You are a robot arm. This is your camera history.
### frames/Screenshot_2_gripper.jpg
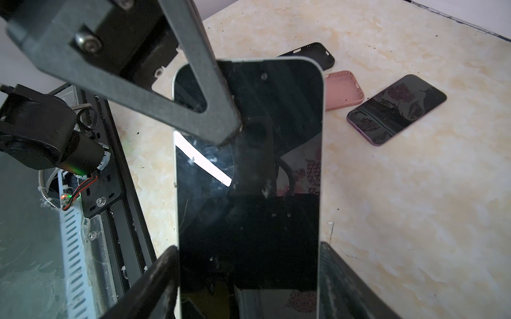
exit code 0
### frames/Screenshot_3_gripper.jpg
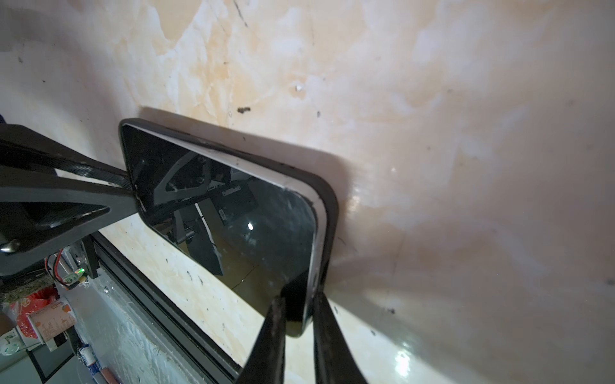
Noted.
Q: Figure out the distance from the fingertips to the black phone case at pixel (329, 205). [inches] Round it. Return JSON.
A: {"estimate_in": 2}
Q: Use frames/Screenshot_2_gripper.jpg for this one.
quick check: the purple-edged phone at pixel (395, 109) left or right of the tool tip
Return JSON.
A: {"estimate": "right"}
